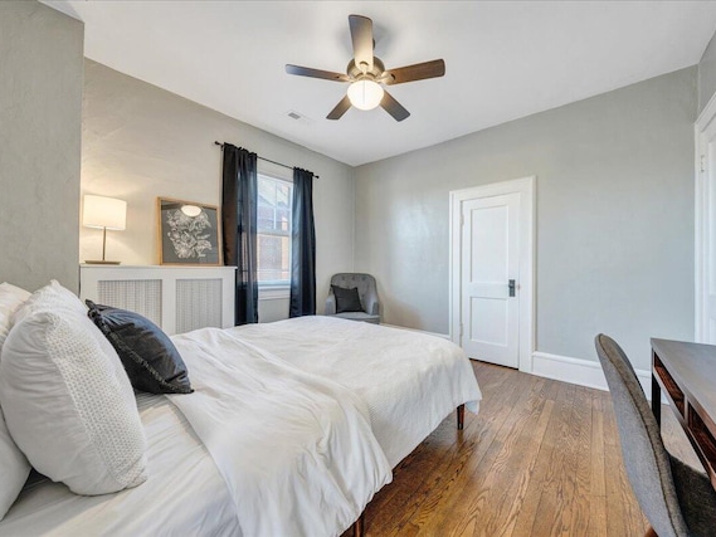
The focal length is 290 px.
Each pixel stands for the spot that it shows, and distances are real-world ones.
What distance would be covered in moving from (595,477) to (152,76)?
4.26 metres

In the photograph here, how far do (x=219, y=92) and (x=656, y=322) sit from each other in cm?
435

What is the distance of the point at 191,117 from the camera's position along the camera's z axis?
2964 millimetres

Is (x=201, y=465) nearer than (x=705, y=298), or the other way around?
(x=201, y=465)

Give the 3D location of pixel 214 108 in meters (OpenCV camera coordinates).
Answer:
(-1.47, -1.65, 3.07)

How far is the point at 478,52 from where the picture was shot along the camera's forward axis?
7.03ft

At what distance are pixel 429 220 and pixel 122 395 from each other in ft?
11.8

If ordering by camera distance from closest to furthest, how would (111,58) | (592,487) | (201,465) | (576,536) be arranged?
(201,465) → (576,536) → (592,487) → (111,58)

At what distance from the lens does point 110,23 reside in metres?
2.02

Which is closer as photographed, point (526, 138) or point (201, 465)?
point (201, 465)

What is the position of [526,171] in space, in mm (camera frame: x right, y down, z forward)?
(1808, -1038, 3060)

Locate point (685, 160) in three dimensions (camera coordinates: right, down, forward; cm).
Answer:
(262, -87, 225)

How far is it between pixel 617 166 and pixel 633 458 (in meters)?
2.83

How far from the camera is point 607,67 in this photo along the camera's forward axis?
227cm

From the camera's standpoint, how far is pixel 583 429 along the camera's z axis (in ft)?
6.45

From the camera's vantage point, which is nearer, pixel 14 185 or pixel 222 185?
pixel 14 185

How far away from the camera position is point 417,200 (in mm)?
4000

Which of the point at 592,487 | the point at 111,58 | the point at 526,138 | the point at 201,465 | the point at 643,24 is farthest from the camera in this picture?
the point at 526,138

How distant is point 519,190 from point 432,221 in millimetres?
1085

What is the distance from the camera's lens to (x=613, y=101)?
2561 mm

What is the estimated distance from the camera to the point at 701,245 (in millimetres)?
2115

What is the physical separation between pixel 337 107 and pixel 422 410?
230cm

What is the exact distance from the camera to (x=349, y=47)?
2142 mm
